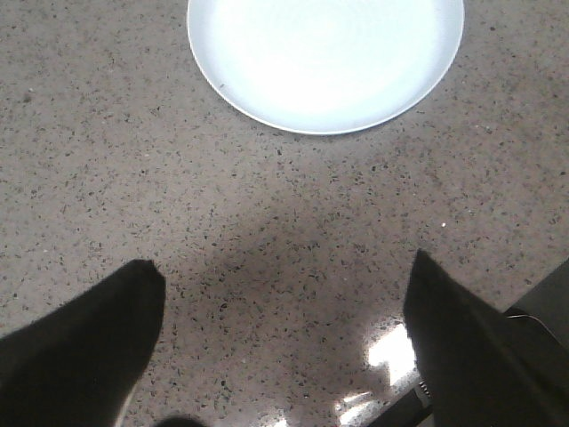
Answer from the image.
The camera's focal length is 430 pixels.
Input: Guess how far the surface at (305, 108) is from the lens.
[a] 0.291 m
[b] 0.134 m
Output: a
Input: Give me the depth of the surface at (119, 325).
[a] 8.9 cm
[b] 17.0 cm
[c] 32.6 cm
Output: a
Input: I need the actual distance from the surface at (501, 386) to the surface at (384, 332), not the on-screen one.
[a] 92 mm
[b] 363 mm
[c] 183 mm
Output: c
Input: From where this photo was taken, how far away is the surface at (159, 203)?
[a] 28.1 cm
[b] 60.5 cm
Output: a
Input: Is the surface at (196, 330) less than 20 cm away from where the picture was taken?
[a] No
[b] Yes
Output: a
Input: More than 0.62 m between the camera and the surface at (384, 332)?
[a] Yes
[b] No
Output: b
